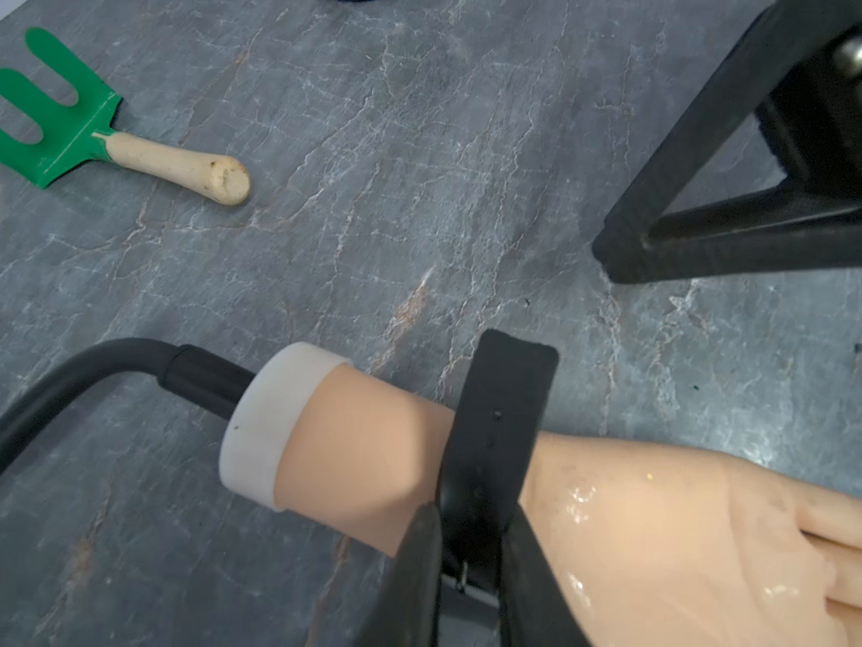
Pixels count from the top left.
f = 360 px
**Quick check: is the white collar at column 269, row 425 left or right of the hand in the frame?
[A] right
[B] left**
[B] left

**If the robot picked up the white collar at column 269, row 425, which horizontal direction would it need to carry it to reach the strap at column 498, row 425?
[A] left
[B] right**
[B] right

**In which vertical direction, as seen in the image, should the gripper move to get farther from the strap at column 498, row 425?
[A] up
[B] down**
[B] down

